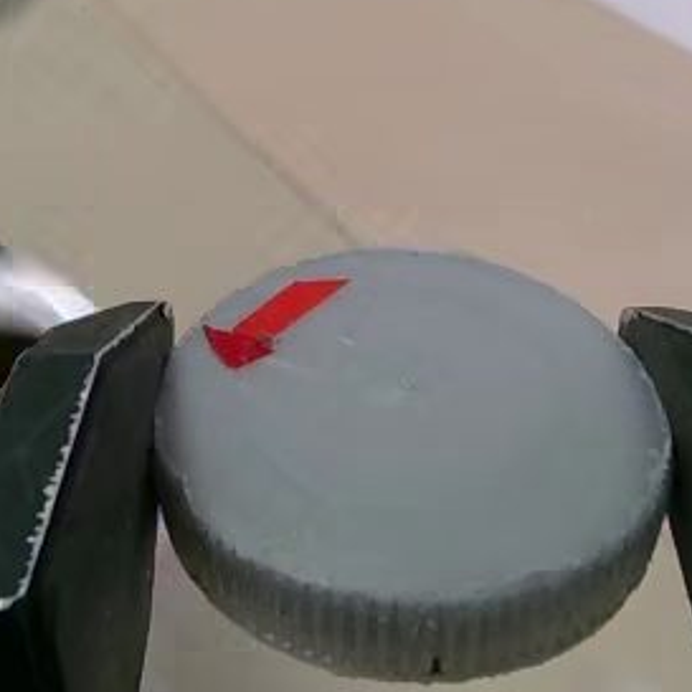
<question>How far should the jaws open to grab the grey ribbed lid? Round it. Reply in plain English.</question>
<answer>It's about 4 cm across.</answer>
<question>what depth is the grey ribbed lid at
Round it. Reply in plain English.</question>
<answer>8 cm.</answer>
